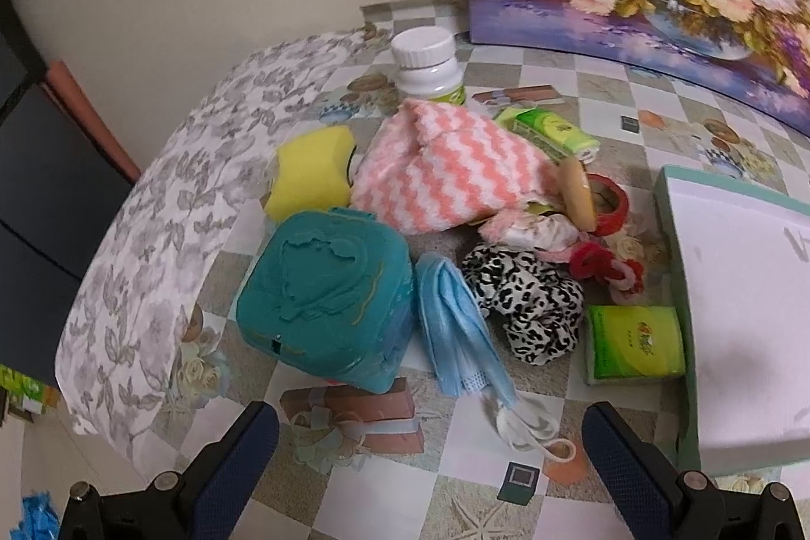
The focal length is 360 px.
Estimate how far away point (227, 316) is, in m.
0.270
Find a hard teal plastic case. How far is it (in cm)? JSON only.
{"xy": [325, 302], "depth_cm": 15.8}
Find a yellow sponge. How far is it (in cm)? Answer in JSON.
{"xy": [312, 160], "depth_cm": 28.1}
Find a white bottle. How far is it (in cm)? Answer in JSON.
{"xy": [425, 50], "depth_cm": 22.0}
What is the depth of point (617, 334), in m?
0.191
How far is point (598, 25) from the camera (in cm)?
31.1
